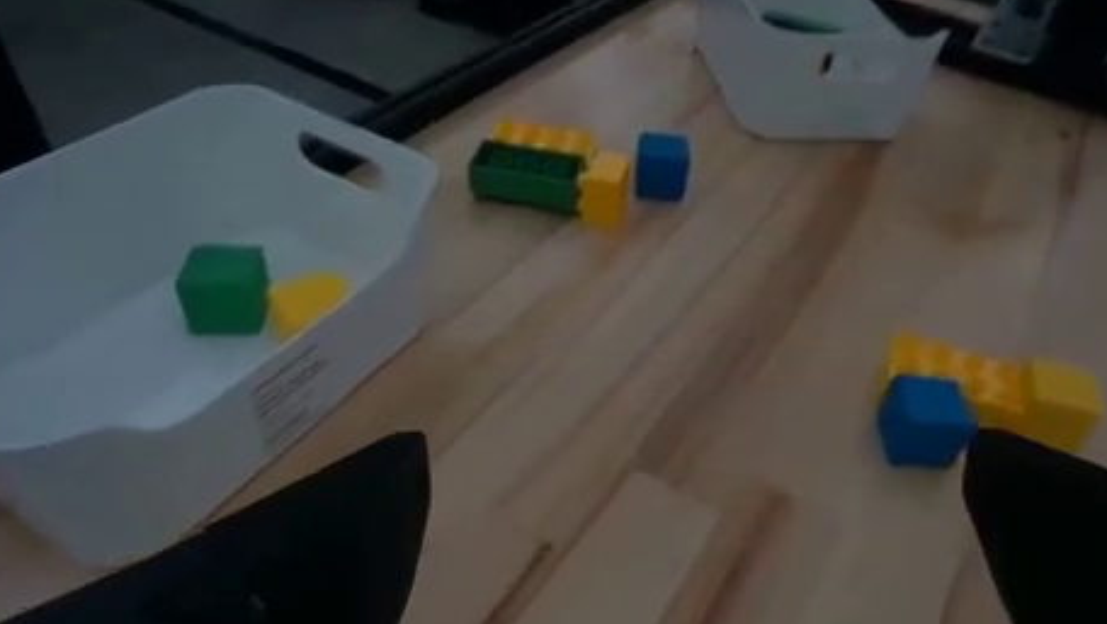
* **the blue cube @ [928, 426] span across:** 4.2 cm
* **the white bin @ [81, 231] camera depth:** 33.9 cm
* **the green block @ [222, 282] observed depth:** 33.9 cm
